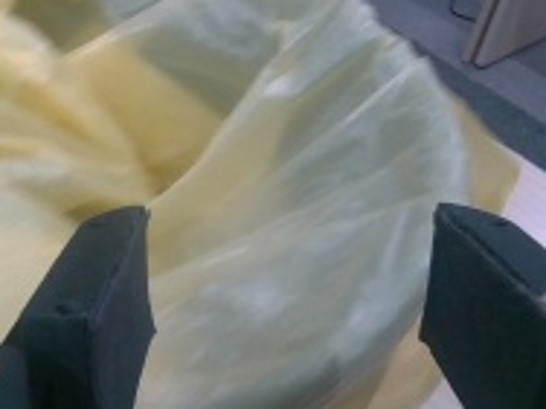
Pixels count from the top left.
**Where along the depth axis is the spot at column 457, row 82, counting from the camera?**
Around 1.728 m.

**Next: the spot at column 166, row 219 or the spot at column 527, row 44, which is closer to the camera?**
The spot at column 166, row 219.

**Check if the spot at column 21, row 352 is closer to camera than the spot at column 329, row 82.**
Yes.

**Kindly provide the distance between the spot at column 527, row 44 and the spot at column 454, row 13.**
Around 0.243 m.

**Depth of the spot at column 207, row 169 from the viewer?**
Around 0.217 m.

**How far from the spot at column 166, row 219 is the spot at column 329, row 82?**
Around 0.074 m.

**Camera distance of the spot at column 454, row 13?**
Around 1.991 m.

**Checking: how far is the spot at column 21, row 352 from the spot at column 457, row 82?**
Around 1.773 m.

